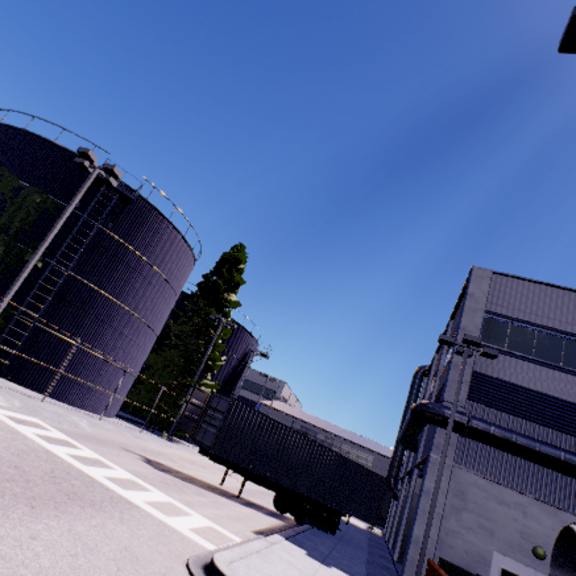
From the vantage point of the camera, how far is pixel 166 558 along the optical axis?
7879 millimetres

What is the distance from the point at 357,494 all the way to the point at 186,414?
397 inches

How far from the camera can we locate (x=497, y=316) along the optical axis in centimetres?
2304

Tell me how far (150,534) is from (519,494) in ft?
55.8

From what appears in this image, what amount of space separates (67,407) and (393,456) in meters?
31.4

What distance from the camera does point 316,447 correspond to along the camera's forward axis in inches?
868

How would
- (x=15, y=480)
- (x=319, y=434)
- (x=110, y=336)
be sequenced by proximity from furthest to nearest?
(x=319, y=434)
(x=110, y=336)
(x=15, y=480)

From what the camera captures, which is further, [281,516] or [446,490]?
[281,516]

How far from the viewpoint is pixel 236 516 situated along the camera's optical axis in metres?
15.7

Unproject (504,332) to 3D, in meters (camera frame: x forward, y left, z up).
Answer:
(22.78, -10.62, -2.09)

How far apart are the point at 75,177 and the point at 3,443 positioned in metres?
17.1

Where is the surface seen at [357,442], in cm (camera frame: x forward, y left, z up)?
(6722, -987, -2266)

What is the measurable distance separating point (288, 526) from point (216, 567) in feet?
42.6

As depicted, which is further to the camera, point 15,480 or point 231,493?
point 231,493

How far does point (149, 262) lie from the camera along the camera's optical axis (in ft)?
84.1

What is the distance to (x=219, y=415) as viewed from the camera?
19221 millimetres

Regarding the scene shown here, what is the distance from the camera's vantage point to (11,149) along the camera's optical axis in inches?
858

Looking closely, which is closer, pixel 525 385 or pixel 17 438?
pixel 17 438

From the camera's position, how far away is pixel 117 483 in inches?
454

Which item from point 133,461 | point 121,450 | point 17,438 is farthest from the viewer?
point 121,450

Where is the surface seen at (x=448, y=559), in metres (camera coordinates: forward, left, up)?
(19.28, -6.37, -10.95)

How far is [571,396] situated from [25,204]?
2830 cm

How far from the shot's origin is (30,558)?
5.32 meters
